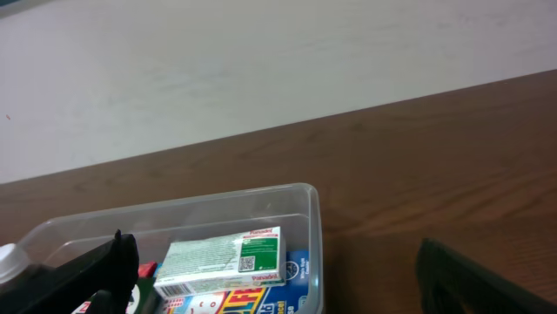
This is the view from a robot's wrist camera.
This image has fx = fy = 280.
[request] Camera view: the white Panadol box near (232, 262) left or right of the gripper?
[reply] Hmm, left.
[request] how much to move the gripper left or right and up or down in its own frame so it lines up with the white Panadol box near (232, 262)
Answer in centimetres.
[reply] Shift 3.9 cm to the left and 11.8 cm down.
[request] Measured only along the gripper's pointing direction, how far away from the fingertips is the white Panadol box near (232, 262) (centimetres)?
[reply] Approx. 11.6 cm.
